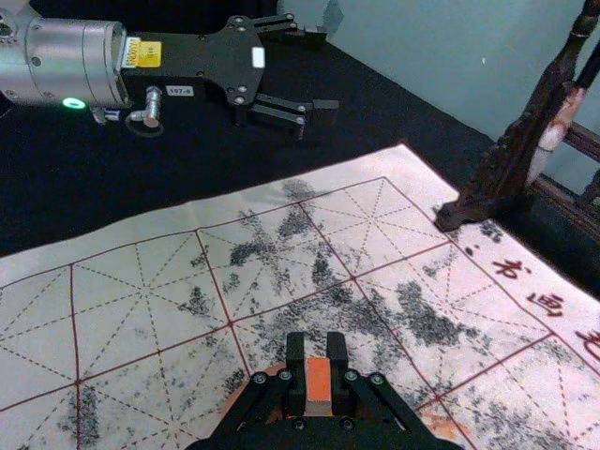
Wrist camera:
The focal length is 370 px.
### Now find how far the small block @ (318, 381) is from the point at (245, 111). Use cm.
17.7

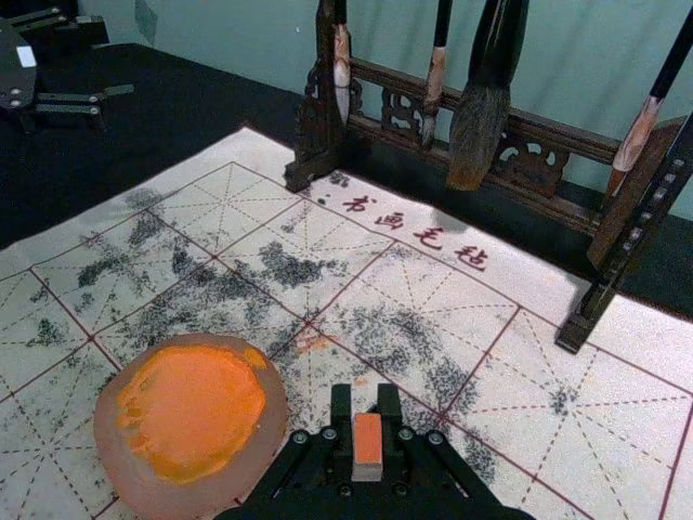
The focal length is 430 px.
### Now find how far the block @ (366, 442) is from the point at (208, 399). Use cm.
11.4

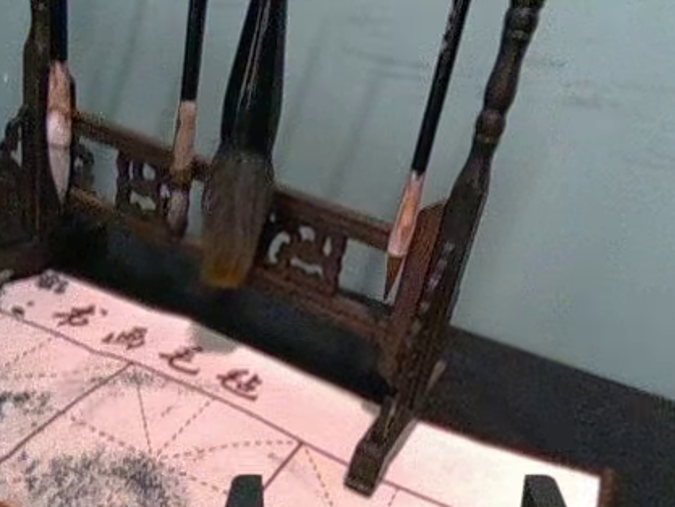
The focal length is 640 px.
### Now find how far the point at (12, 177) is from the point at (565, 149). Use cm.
31.9

